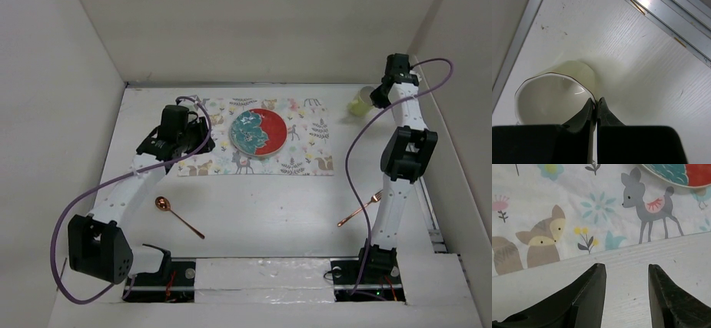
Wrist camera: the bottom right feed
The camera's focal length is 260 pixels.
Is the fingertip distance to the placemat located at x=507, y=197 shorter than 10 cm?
no
